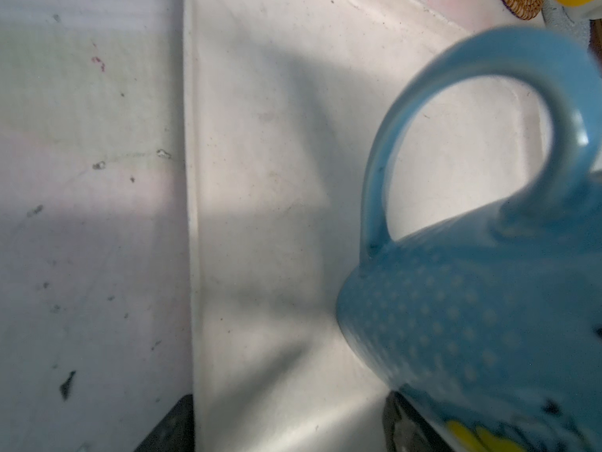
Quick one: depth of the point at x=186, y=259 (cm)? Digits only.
9.3
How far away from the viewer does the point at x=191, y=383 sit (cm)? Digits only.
8.9
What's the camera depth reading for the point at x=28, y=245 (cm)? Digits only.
7.5
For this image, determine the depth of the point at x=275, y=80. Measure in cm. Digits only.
11.8
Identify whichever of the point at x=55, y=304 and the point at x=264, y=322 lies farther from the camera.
point at x=264, y=322
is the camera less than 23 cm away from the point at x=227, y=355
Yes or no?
Yes
